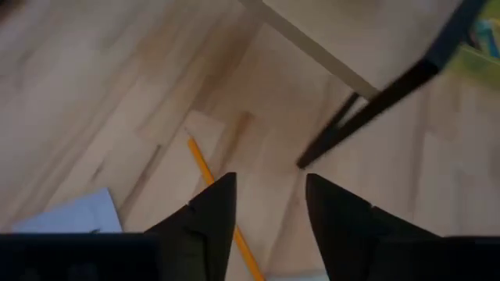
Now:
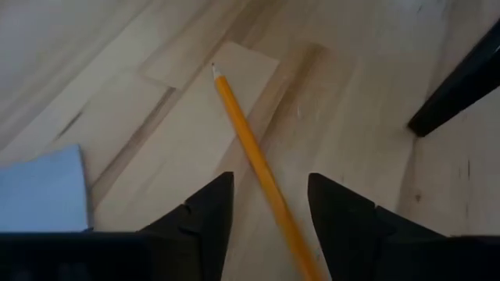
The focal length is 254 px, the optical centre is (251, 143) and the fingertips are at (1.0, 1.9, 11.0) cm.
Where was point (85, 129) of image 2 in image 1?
[108, 175]
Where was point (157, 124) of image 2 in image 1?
[154, 169]
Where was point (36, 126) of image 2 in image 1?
[74, 175]
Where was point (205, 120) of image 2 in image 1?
[182, 166]
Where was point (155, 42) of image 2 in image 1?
[145, 111]
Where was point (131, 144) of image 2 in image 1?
[139, 183]
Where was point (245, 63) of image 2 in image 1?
[205, 126]
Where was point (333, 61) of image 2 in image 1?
[258, 123]
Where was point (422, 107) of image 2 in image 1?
[303, 152]
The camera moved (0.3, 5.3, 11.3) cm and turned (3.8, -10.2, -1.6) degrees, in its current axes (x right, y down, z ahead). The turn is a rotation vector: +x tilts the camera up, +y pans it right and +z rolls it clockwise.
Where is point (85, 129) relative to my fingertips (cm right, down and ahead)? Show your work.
Match in image 1: (108, 175)
Lens distortion: small
Without the rotation = (108, 175) rotated by (-3.8, 10.2, 1.6) degrees = (161, 186)
Disparity in x = 161 - 85 = 76 px
Pixels from centre = 161 - 251 = -90 px
Depth = (focal length × move right - pixels from centre × move ahead) / disparity = (254 × 0.3 - (-90) × 11.3) / 76 = (76.2 - (-1017)) / 76 = 1093.2 / 76 = 14.4 cm
Right of the camera = (x - centre x) × depth / focal length = (85 - 251) × 14.4 / 254 = -9.4 cm
Down from the camera = (y - centre y) × depth / focal length = (129 - 143) × 14.4 / 254 = -0.8 cm
Offset = (right, down, depth) - fingertips = (-9.4, -0.8, 14.4) - (1.0, 1.9, 11.0) = (-10.4, -2.7, 3.4) cm
Would closing now pinch that exact spot? no
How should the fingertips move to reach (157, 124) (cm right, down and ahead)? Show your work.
Match in image 1: (154, 169)
Lens distortion: small
Without the rotation = (154, 169) rotated by (-3.8, 10.2, 1.6) degrees = (202, 182)
Disparity in y = 182 - 124 = 58 px
Pixels from centre = 182 - 143 = 39 px
Depth = (focal length × move down - pixels from centre × move ahead) / disparity = (254 × 5.3 - 39 × 11.3) / 58 = (1346.2 - 440.7) / 58 = 905.5 / 58 = 15.6 cm
Right of the camera = (x - centre x) × depth / focal length = (157 - 251) × 15.6 / 254 = -5.8 cm
Down from the camera = (y - centre y) × depth / focal length = (124 - 143) × 15.6 / 254 = -1.2 cm
Offset = (right, down, depth) - fingertips = (-5.8, -1.2, 15.6) - (1.0, 1.9, 11.0) = (-6.8, -3.1, 4.6) cm
Would closing now pinch that exact spot? no
